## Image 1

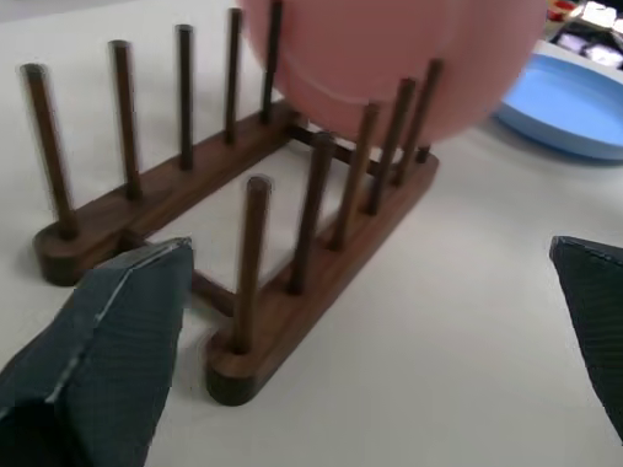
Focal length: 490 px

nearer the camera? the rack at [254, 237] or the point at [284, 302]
The rack at [254, 237].

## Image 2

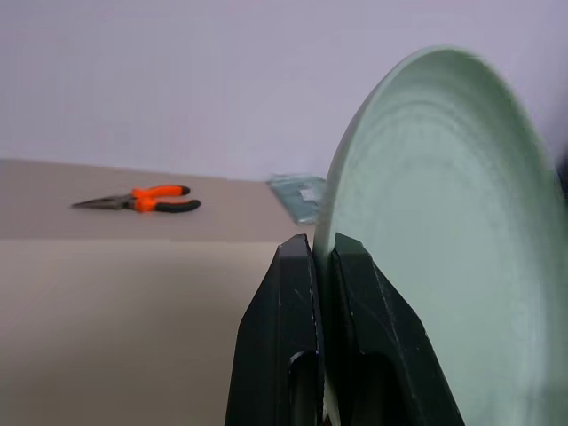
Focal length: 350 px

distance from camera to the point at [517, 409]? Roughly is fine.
About 7 in.

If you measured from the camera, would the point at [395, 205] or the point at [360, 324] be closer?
The point at [360, 324].

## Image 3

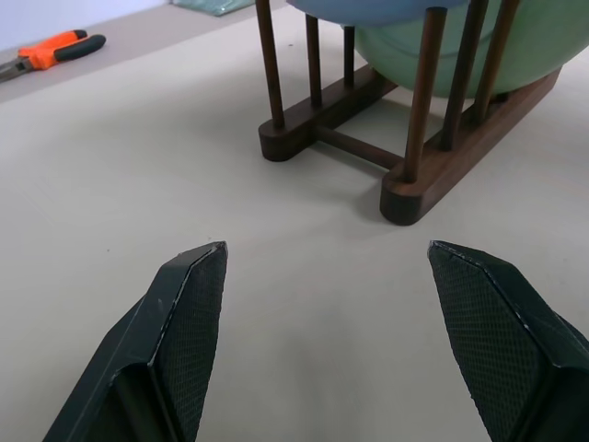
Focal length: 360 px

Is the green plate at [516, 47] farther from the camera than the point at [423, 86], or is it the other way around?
The green plate at [516, 47].

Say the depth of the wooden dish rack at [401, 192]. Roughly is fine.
About 7 in.

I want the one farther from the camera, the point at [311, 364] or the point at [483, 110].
The point at [483, 110].

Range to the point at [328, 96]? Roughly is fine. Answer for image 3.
About 10 in.

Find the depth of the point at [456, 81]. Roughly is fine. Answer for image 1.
About 10 in.

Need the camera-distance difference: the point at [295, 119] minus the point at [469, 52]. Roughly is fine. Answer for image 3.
About 3 in.

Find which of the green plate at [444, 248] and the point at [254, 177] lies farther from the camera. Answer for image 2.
The point at [254, 177].

